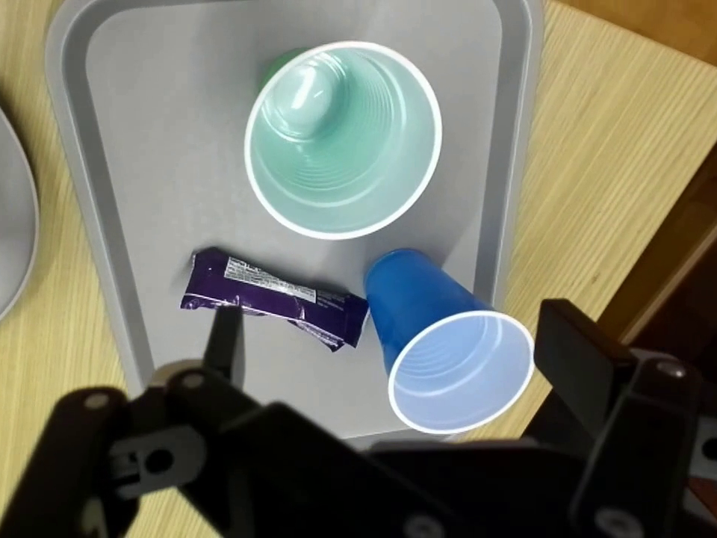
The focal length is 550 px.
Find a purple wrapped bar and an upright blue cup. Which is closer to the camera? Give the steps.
Purple wrapped bar: at (272, 294), depth: about 39.0 cm
Upright blue cup: at (421, 306), depth: about 34.5 cm
Comparison: 34.5 < 39.0
Closer to the camera: upright blue cup
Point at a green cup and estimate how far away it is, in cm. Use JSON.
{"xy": [343, 142], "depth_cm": 34.7}
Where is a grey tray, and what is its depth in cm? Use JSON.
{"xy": [156, 164], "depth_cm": 36.3}
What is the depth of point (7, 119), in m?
0.324
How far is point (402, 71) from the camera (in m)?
0.242
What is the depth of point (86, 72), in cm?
32.9
